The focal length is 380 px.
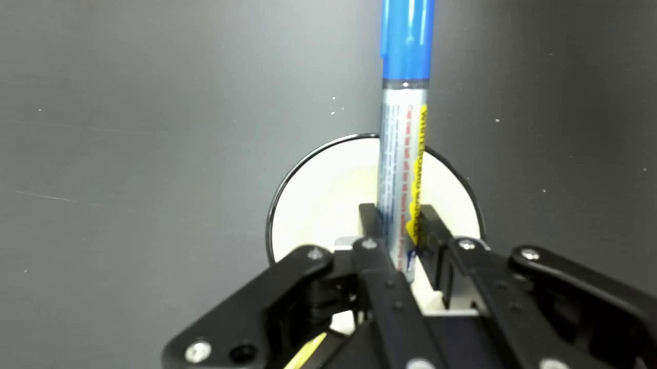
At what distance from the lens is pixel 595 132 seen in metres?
0.267

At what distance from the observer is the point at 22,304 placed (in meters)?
0.250

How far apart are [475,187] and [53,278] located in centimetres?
29.3

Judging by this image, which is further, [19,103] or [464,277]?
[19,103]

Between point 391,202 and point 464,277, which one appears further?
point 391,202

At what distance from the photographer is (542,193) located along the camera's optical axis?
0.835ft

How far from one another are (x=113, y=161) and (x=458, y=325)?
0.276 meters

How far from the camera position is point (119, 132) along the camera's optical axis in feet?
0.952

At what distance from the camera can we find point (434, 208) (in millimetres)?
174

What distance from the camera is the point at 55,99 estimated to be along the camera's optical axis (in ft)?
0.999

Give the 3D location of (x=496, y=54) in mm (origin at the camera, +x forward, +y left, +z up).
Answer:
(294, -130, 103)

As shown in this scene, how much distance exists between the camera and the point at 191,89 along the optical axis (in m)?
0.300

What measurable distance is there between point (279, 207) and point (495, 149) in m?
0.172

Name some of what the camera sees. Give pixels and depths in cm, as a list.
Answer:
- marker (403, 148): 14.7 cm

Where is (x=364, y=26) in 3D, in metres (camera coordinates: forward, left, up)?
(0.311, -0.028, 0.132)

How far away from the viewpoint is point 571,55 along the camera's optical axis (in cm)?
29.0

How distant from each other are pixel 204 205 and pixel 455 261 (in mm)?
195

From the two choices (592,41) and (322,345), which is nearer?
(322,345)
